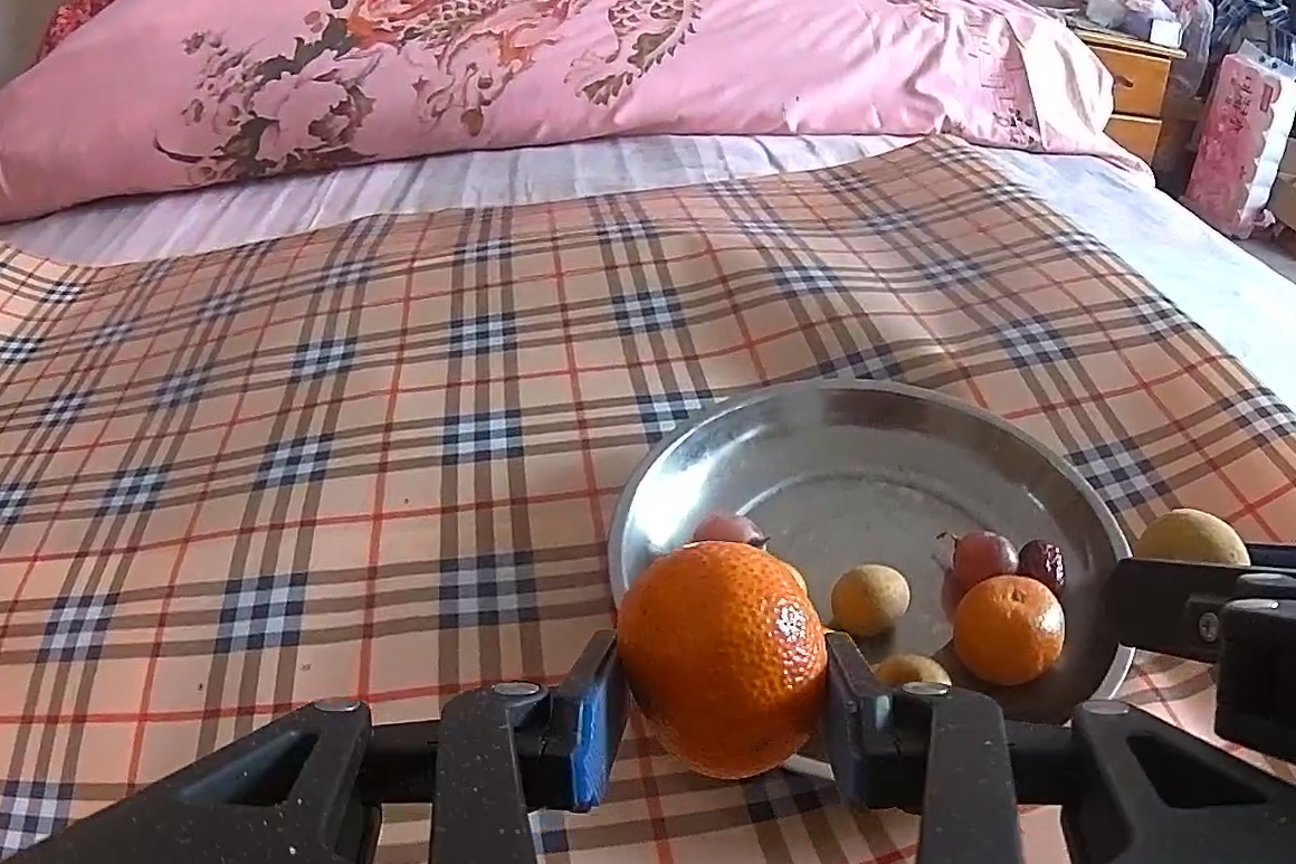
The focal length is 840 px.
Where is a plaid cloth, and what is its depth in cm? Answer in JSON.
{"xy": [186, 502], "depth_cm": 34.9}
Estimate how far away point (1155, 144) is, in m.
2.092
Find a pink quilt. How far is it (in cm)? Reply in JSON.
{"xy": [589, 18], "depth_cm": 79.4}
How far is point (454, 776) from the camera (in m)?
0.077
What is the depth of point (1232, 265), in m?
0.728
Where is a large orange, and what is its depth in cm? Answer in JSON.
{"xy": [720, 633], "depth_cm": 12.6}
